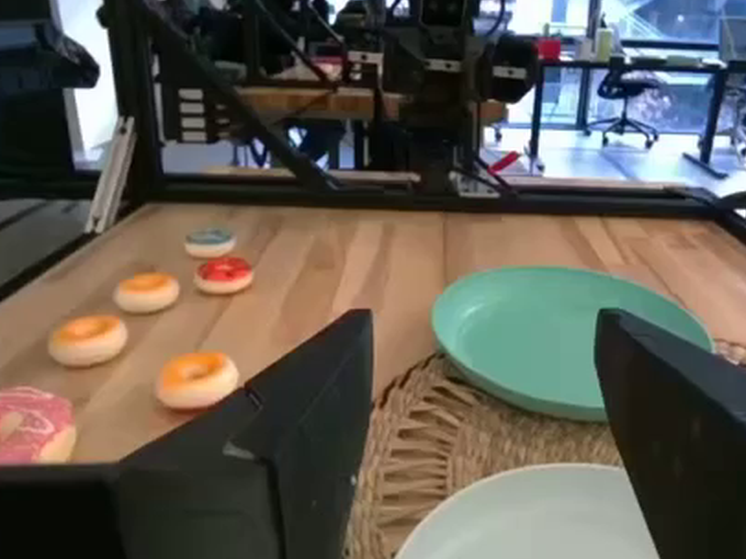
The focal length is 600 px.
To point straight at the pink donut, the robot's hand shifts in its camera picture down.
To bring the tool in line with the pink donut, nudge it left.
